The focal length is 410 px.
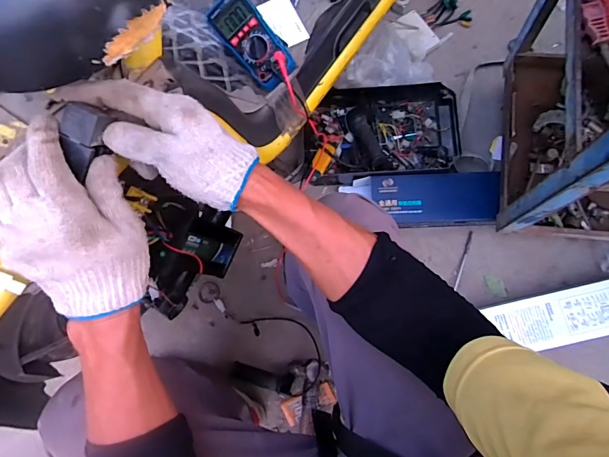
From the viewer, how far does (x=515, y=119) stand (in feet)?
2.738

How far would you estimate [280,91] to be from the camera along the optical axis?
62.4 centimetres

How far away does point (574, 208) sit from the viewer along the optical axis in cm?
79.5

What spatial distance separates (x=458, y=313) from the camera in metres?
0.379

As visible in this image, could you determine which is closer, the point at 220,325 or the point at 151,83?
the point at 151,83

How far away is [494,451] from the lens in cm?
29.9

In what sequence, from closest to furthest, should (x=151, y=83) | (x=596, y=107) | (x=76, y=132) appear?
(x=76, y=132)
(x=151, y=83)
(x=596, y=107)

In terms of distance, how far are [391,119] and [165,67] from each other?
2.010ft

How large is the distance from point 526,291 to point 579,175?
441 mm

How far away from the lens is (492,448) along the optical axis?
30.1 cm

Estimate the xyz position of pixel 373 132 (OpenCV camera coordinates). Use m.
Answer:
(0.157, -0.217, 0.909)

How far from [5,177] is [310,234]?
24.3 cm

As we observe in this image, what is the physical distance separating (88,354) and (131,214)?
0.129 metres

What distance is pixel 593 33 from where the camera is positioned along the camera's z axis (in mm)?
535

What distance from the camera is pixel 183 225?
0.579 m

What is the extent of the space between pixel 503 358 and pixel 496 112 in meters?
0.816

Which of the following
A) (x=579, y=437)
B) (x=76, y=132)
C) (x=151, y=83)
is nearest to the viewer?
(x=579, y=437)

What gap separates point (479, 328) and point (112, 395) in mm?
337

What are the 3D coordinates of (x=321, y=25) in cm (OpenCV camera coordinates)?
(2.8, -31.9, 63.7)

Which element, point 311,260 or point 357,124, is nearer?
point 311,260

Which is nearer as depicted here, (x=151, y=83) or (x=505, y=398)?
(x=505, y=398)

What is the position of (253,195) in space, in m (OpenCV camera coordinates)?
(-0.044, -0.030, 0.363)

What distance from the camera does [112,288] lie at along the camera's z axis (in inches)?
13.91
